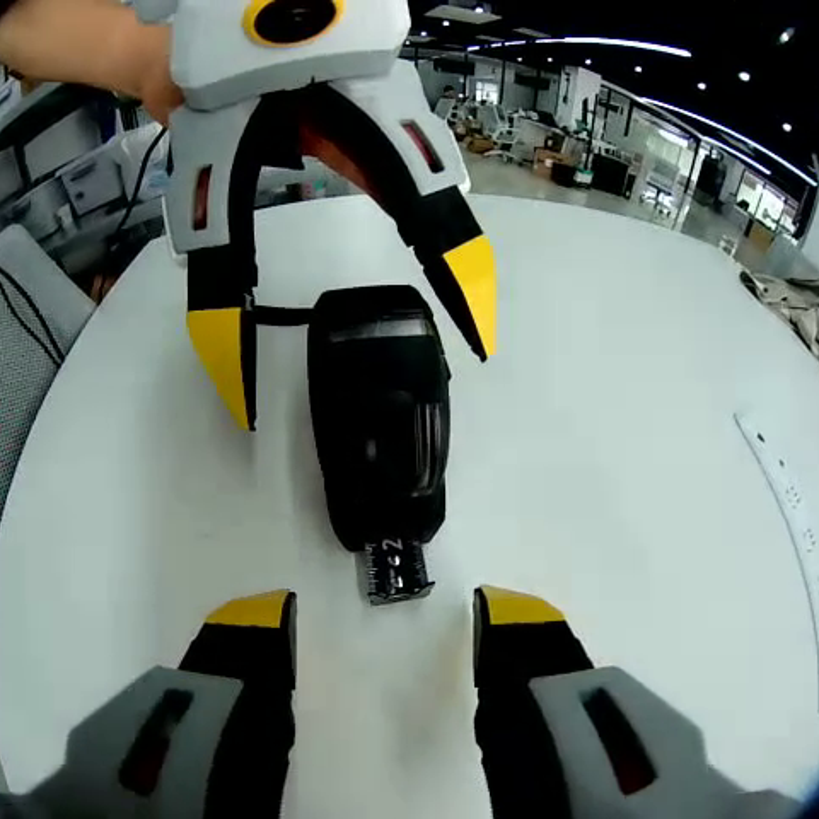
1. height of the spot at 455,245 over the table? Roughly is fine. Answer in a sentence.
It's 10 centimeters up.
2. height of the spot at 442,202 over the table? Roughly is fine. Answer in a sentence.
It's 11 centimeters up.
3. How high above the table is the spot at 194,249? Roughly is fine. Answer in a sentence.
Its height is 11 centimeters.
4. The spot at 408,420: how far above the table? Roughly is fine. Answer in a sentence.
Its height is 7 centimeters.
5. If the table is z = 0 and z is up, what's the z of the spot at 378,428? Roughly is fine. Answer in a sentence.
It's 7 centimeters up.
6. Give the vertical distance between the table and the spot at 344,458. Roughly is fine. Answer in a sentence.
It's 6 centimeters up.
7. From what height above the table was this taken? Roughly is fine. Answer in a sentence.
It's 15 centimeters up.
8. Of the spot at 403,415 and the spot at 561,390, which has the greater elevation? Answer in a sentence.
It's the spot at 403,415.
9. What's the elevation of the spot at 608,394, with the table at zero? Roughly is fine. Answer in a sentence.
It's 0 centimeters up.
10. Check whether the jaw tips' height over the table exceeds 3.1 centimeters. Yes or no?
No
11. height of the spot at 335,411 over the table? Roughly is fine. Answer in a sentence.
Its height is 7 centimeters.
